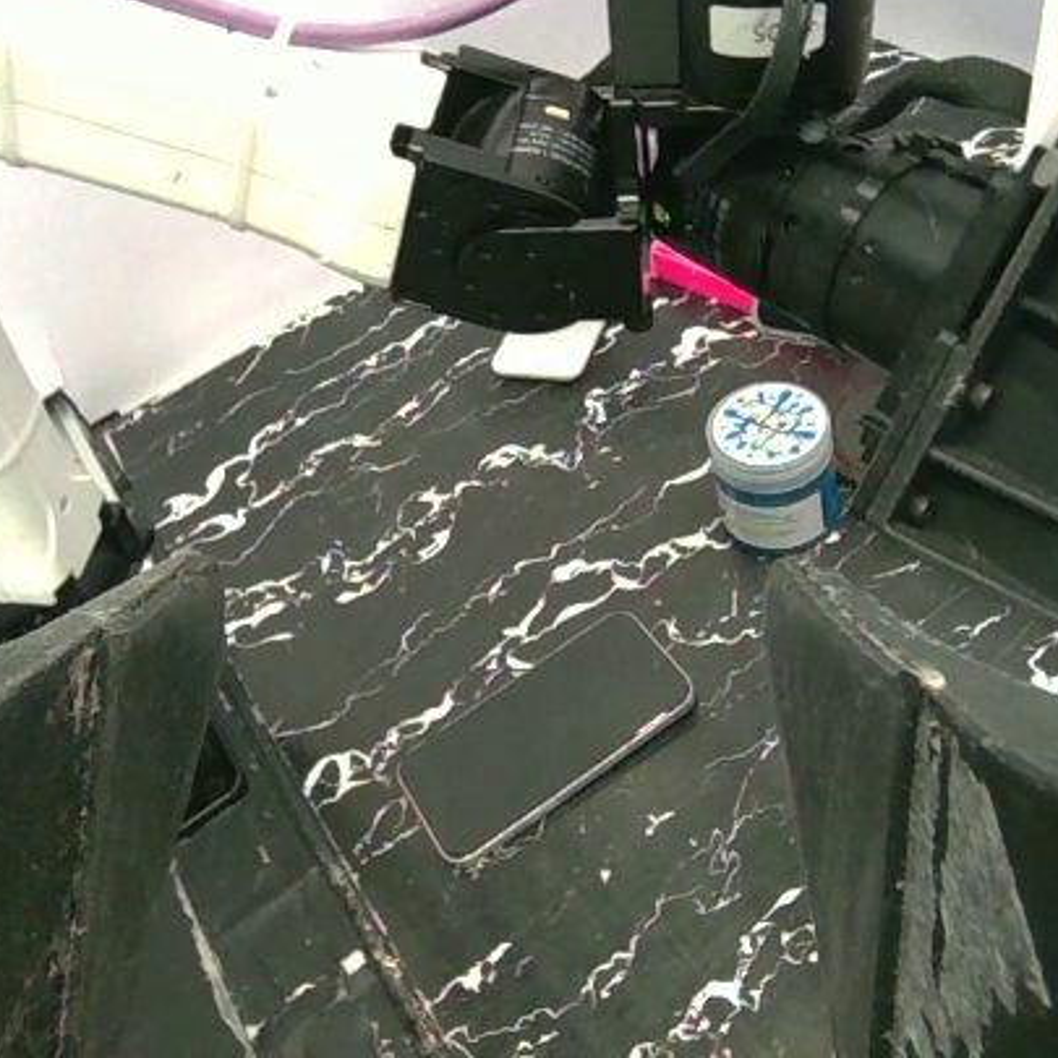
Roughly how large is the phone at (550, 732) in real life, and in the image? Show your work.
Actual size ~ 14.9 cm
Edge pixels: (421, 821), (667, 653)
Apparent size = sqrt((667 - 421)**2 + (821 - 653)**2) = 298 px
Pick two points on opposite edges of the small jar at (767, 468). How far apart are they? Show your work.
Actual size ~ 6.1 cm
Edge pixels: (715, 476), (834, 459)
Apparent size = sqrt((834 - 715)**2 + (476 - 459)**2) = 120 px
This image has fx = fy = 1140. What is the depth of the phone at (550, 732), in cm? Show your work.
Distance from the camera = focal length * actual size / apparent size = 1140 * 14.9 / 298 = 57.0 cm
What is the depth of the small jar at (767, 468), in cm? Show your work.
Distance from the camera = focal length * actual size / apparent size = 1140 * 6.1 / 120 = 58.0 cm
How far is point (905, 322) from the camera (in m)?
0.295
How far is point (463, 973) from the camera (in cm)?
50.2
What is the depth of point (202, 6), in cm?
33.8
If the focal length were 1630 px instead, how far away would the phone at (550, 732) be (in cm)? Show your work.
Distance from the camera = focal length * actual size / apparent size = 1630 * 14.9 / 298 = 81.5 cm
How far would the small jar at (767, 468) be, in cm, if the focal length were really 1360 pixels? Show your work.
Distance from the camera = focal length * actual size / apparent size = 1360 * 6.1 / 120 = 69.1 cm
